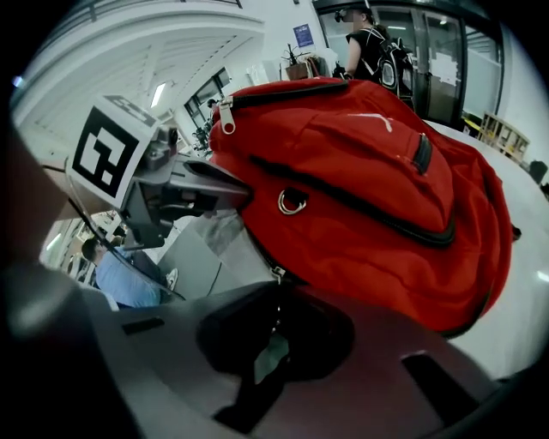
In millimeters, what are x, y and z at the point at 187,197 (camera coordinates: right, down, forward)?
(-119, -28, 147)

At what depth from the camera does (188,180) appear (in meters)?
0.140

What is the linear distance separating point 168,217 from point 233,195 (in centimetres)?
10.0

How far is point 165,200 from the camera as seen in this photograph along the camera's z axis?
0.137m

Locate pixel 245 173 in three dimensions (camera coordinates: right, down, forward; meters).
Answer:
(-0.048, -0.065, 0.177)

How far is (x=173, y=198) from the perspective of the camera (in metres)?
0.141

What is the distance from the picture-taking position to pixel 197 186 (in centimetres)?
14.2

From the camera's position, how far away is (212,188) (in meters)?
0.148

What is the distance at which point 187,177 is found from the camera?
14.2cm

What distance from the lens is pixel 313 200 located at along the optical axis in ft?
0.445

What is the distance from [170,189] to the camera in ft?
0.431

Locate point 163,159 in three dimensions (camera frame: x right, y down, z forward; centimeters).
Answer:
(-15.9, -8.2, 13.3)

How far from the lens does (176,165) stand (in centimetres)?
14.3
